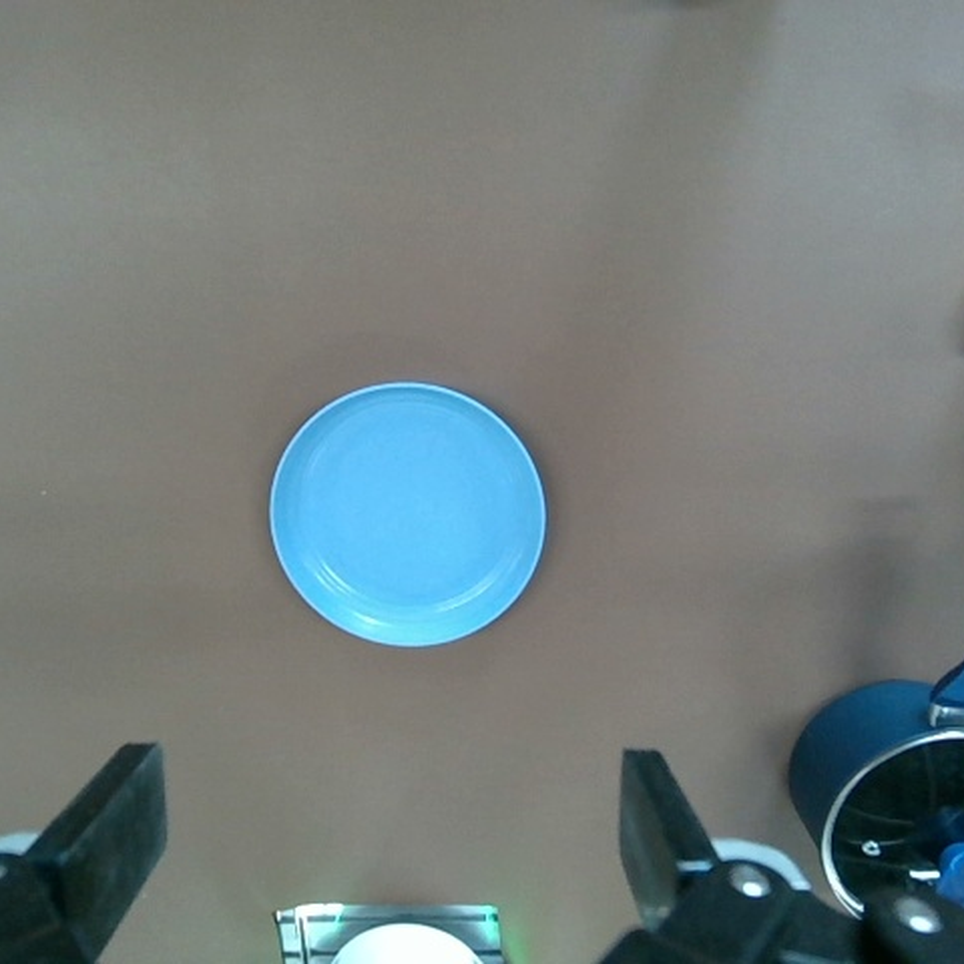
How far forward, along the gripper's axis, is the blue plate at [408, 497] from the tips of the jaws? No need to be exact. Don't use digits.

forty-one centimetres

